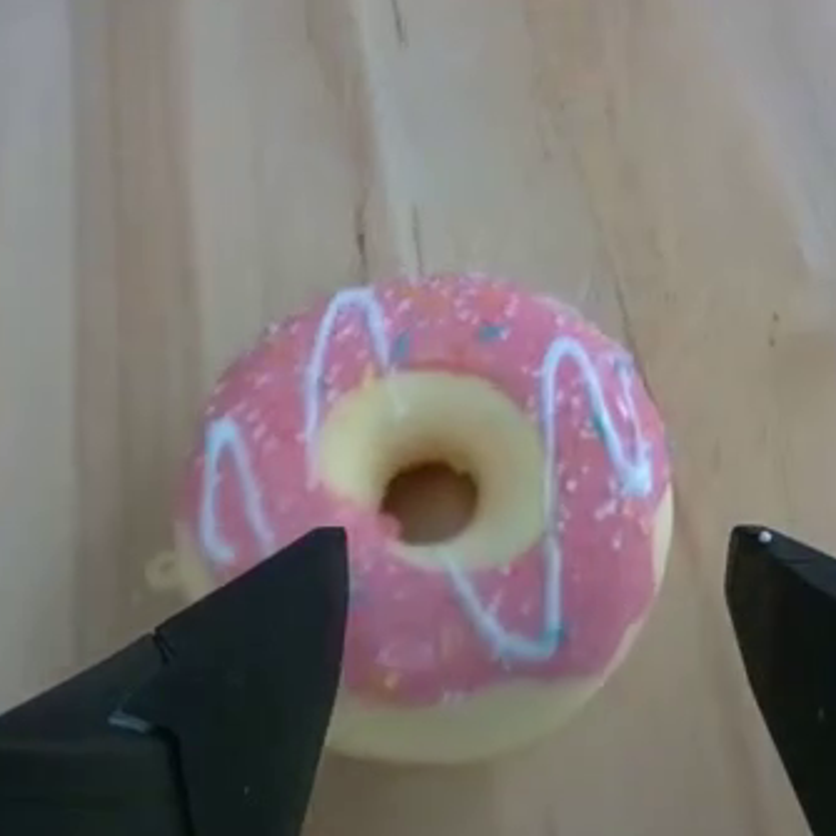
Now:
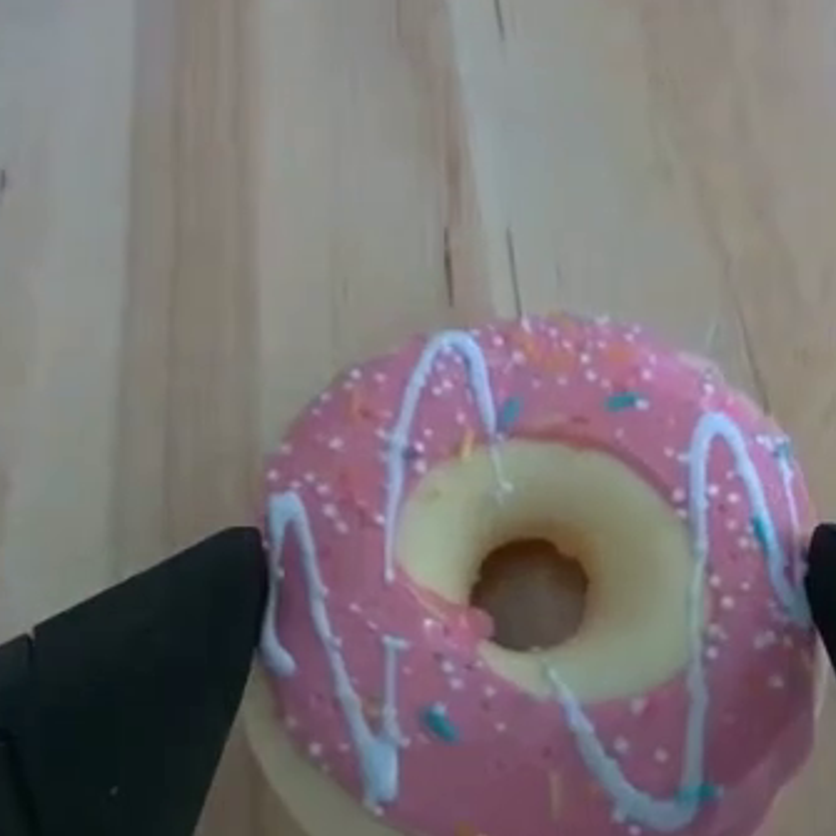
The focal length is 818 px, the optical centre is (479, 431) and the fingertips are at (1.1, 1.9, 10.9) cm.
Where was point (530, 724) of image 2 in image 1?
[423, 592]
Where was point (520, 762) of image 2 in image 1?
[417, 621]
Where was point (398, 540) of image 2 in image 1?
[316, 454]
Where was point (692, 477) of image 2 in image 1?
[543, 388]
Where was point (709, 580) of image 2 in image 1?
[557, 467]
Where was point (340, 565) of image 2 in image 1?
[269, 476]
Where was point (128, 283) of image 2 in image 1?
[78, 269]
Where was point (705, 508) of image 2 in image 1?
[553, 410]
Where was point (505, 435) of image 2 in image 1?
[396, 366]
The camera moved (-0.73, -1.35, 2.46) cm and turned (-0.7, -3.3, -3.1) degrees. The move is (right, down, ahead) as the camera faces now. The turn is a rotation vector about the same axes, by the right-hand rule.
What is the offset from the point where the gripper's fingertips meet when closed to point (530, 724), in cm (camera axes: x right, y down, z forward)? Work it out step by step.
In image 1: (423, 592)
Lens distortion: small
With the camera's turn undone = (423, 592) rotated by (0.7, 3.3, 3.1) degrees = (462, 579)
Parallax in y = 579 - 724 = -145 px
Pixels from centre = 579 - 431 = 148 px
Depth = (focal length * move down - pixels from centre * move ahead) / parallax = (818 * (-1.35) - 148 * 2.46) / (-145) = (-1104.3 - 364.08) / (-145) = -1468.38 / (-145) = 10.1 cm
Right of the camera = (x - centre x) * depth / focal length = (530 - 479) * 10.1 / 818 = 0.6 cm
Down from the camera = (y - centre y) * depth / focal length = (724 - 431) * 10.1 / 818 = 3.6 cm
From the fingertips = (right, down, depth) - fingertips = (0.6, 3.6, 10.1) - (1.1, 1.9, 10.9) = (-0.5, 1.7, -0.8) cm
Between the fingers? maybe
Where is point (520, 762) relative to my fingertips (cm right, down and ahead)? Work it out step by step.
In image 1: (417, 621)
Lens distortion: small
With the camera's turn undone = (417, 621) rotated by (0.7, 3.3, 3.1) degrees = (454, 608)
Parallax in y = 608 - 762 = -154 px
Pixels from centre = 608 - 431 = 177 px
Depth = (focal length * move down - pixels from centre * move ahead) / parallax = (818 * (-1.35) - 177 * 2.46) / (-154) = (-1104.3 - 435.42) / (-154) = -1539.72 / (-154) = 10.0 cm
Right of the camera = (x - centre x) * depth / focal length = (520 - 479) * 10.0 / 818 = 0.5 cm
Down from the camera = (y - centre y) * depth / focal length = (762 - 431) * 10.0 / 818 = 4.0 cm
From the fingertips = (right, down, depth) - fingertips = (0.5, 4.0, 10.0) - (1.1, 1.9, 10.9) = (-0.6, 2.1, -0.9) cm
Between the fingers? maybe
